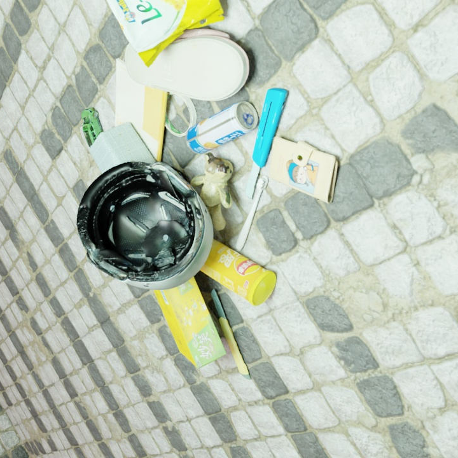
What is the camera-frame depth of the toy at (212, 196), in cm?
107.6
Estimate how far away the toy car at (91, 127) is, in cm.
131.1
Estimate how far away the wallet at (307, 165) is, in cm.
92.7
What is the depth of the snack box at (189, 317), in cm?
123.2
